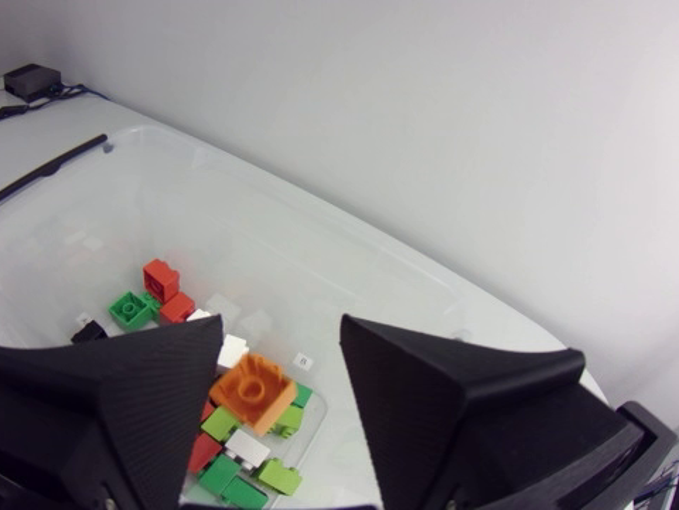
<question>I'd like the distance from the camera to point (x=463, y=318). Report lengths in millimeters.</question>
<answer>approximately 182 millimeters</answer>
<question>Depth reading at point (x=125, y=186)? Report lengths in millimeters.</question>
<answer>approximately 212 millimeters</answer>
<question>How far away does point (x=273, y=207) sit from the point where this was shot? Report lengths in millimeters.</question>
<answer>approximately 203 millimeters</answer>
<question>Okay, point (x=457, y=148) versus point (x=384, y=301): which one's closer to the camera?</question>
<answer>point (x=384, y=301)</answer>
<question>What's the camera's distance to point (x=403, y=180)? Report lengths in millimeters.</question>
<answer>approximately 469 millimeters</answer>
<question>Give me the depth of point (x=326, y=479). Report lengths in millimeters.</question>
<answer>approximately 241 millimeters</answer>
